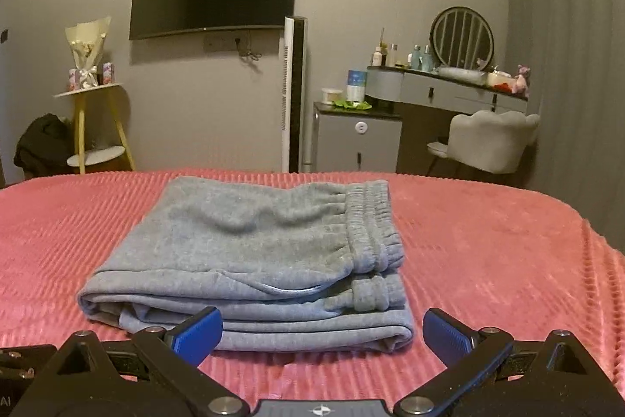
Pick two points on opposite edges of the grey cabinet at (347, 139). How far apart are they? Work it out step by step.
True size ≈ 44.1 cm
Opposite edges: (313, 137), (399, 142)
Apparent size = √((399 - 313)² + (142 - 137)²) = 86 px
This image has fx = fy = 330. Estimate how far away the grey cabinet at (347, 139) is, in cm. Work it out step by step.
Depth = focal length · true size / apparent size = 330 · 44.1 / 86 = 169.2 cm
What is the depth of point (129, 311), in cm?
27.8
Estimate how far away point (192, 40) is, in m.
1.65
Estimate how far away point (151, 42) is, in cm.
160.9
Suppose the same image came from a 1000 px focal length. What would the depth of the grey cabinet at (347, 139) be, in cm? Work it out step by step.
Depth = focal length · true size / apparent size = 1000 · 44.1 / 86 = 512.8 cm
